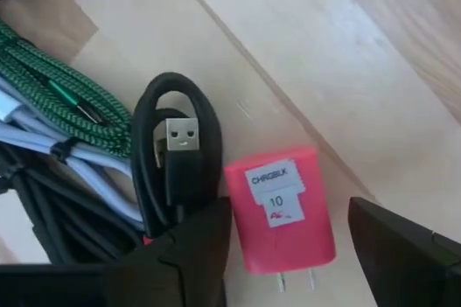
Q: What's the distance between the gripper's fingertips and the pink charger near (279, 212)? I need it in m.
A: 0.017m
